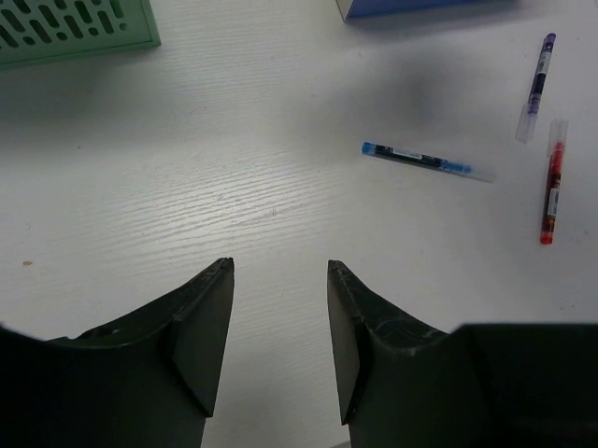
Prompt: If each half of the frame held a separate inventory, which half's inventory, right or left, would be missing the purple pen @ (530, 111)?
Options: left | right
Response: left

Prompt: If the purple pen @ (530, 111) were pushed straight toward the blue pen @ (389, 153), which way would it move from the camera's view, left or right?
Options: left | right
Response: left

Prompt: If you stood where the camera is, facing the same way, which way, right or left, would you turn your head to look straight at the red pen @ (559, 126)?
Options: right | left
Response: right

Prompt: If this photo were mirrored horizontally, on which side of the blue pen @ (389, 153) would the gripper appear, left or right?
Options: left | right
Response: right

